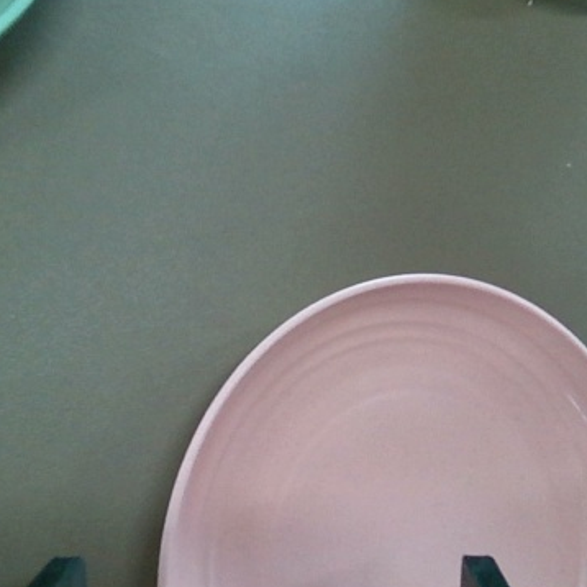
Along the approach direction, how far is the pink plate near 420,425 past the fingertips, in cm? About 8.0 cm.
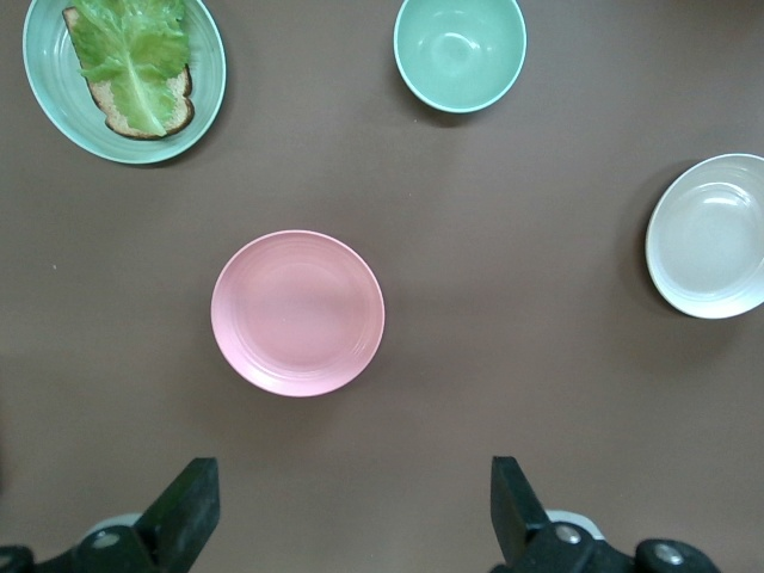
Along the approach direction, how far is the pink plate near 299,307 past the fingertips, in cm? About 39.2 cm.
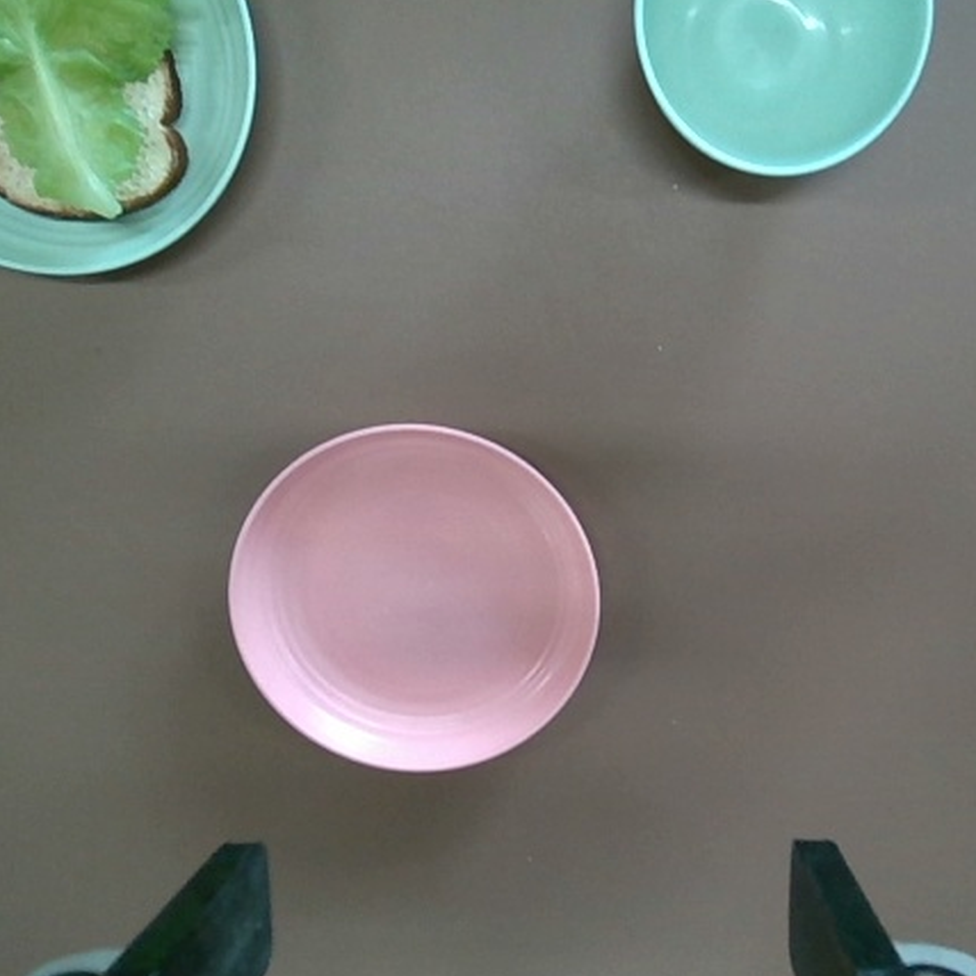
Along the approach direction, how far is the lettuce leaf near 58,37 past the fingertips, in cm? About 25.1 cm.
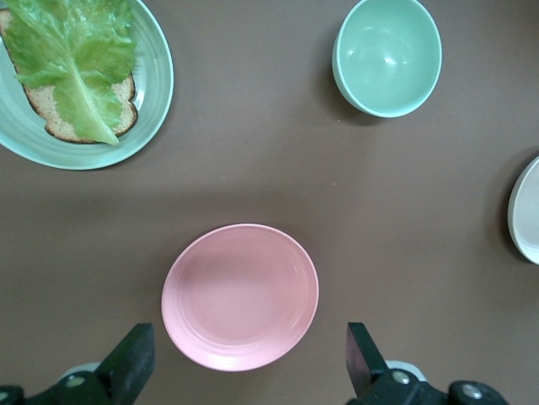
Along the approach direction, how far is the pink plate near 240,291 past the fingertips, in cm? About 26.1 cm.
